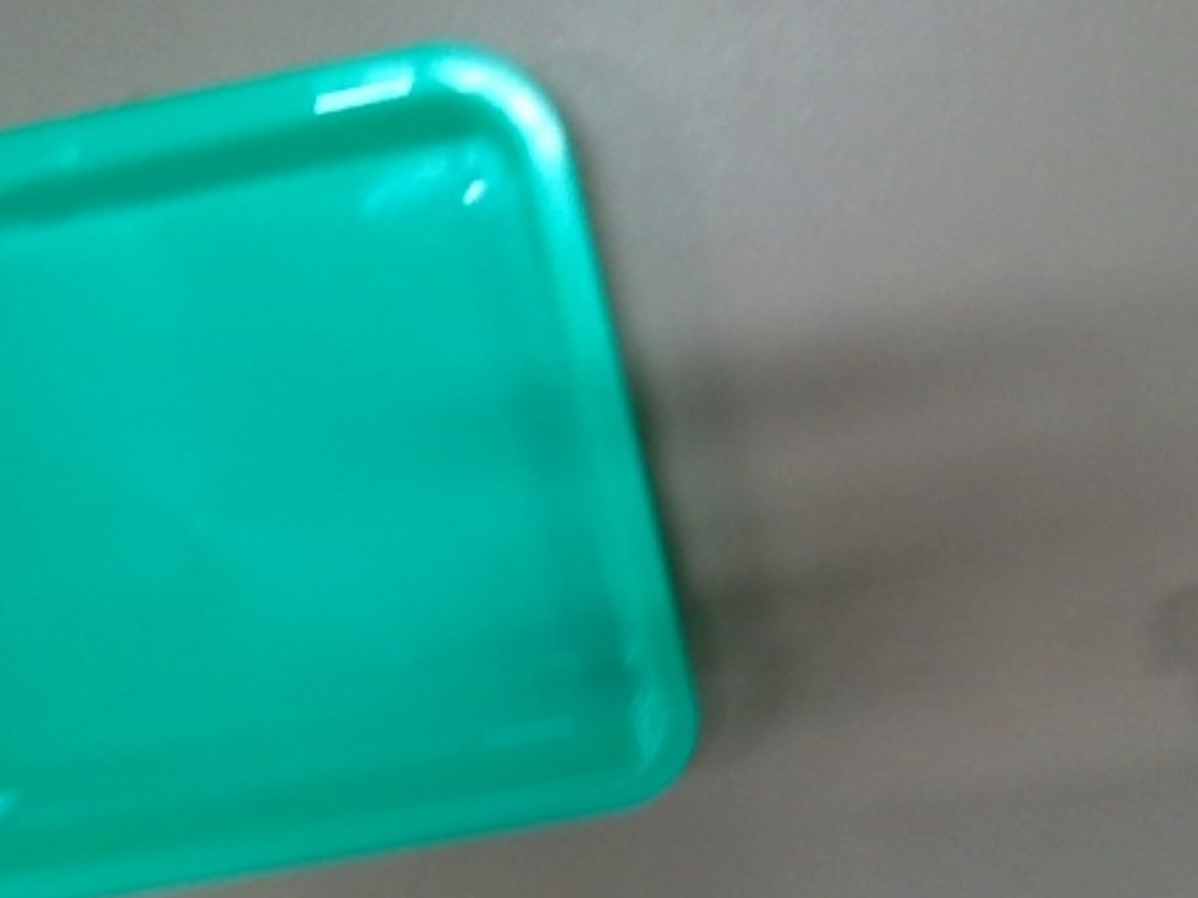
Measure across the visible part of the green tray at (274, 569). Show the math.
Physical span ≈ 26.7 cm
Edge pixels: (164, 100), (297, 864)
Span in the image = √((297 - 164)² + (864 - 100)²) = 775 px
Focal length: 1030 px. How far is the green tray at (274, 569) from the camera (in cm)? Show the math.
Distance from the camera = focal length × physical span / span in the image = 1030 × 26.7 / 775 = 35.5 cm
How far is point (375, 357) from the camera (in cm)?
35.5
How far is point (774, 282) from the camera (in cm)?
35.1
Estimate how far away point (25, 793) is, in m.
0.411
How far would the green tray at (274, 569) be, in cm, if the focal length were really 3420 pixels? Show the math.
Distance from the camera = focal length × physical span / span in the image = 3420 × 26.7 / 775 = 117.8 cm
